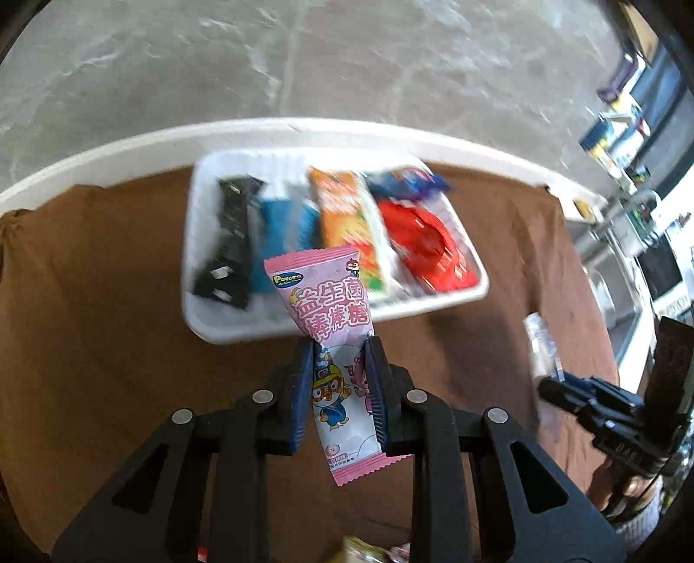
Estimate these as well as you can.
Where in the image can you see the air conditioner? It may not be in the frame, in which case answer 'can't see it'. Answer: can't see it
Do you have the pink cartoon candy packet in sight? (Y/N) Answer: Y
